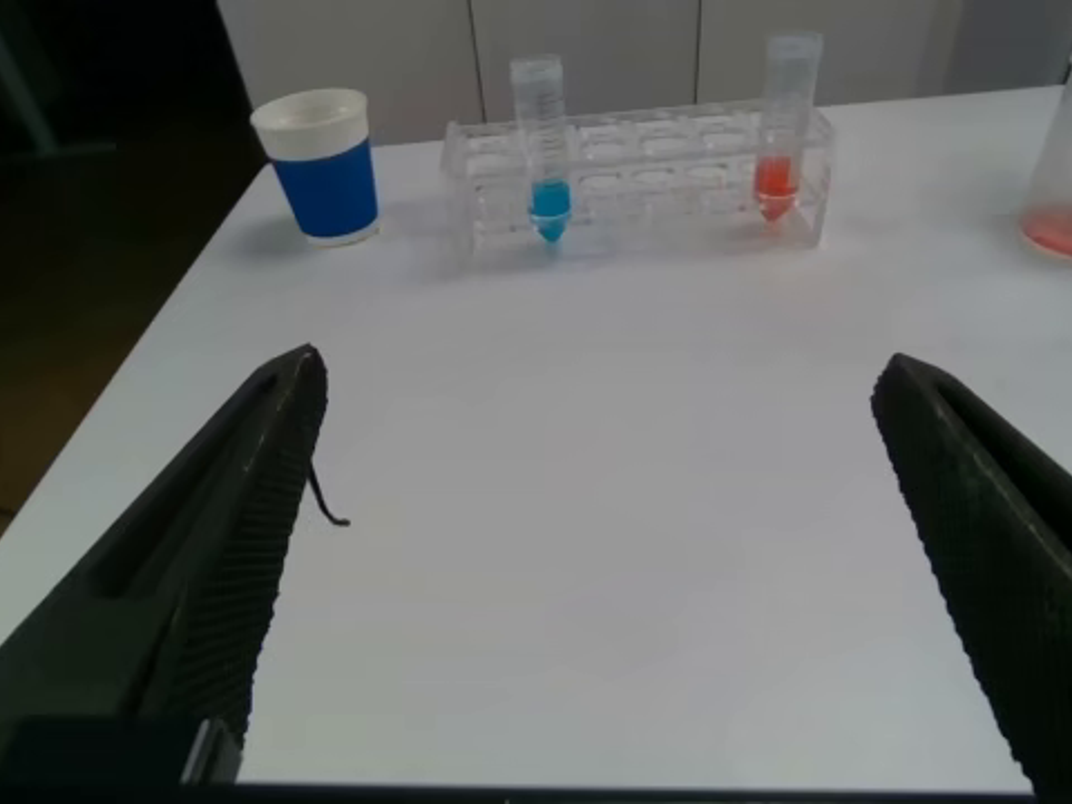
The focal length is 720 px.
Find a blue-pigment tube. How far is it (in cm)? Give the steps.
Location: (537, 74)
Endpoints: (535, 56), (549, 239)
Size in the image = √((549 - 535)² + (239 - 56)²) = 184 px
Real size ≈ 11.0 cm
Depth = focal length × real size / size in the image = 720 × 11.0 / 184 = 43.0 cm
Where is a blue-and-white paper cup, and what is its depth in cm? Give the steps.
Location: (313, 132)
Endpoints: (306, 93), (322, 244)
Size in the image = √((322 - 306)² + (244 - 93)²) = 152 px
Real size ≈ 10.5 cm
Depth = focal length × real size / size in the image = 720 × 10.5 / 152 = 49.7 cm
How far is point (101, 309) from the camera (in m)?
1.99
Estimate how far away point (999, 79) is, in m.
1.21
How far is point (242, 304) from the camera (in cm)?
47.4
